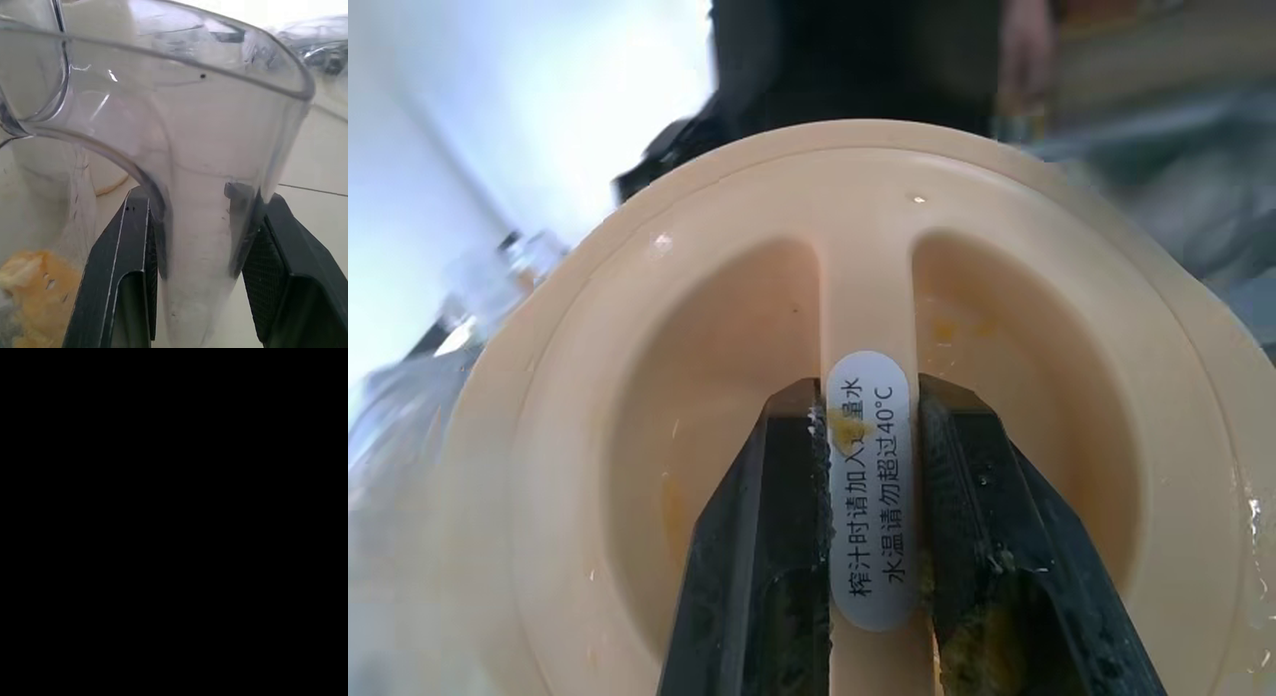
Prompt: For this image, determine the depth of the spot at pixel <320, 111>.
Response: It's 35.7 centimetres away.

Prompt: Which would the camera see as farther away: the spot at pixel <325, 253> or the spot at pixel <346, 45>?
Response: That's the spot at pixel <346, 45>.

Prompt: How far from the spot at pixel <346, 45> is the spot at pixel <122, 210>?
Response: Close to 44.8 centimetres.

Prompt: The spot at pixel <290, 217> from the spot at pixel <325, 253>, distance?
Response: Somewhere around 1.1 centimetres.

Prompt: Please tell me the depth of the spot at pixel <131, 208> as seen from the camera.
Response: 7.4 centimetres.

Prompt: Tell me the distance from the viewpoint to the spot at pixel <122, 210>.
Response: About 7.2 centimetres from the camera.

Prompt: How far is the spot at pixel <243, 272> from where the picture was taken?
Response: About 8.0 centimetres from the camera.

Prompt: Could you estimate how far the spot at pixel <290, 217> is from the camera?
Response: It's 7.5 centimetres away.

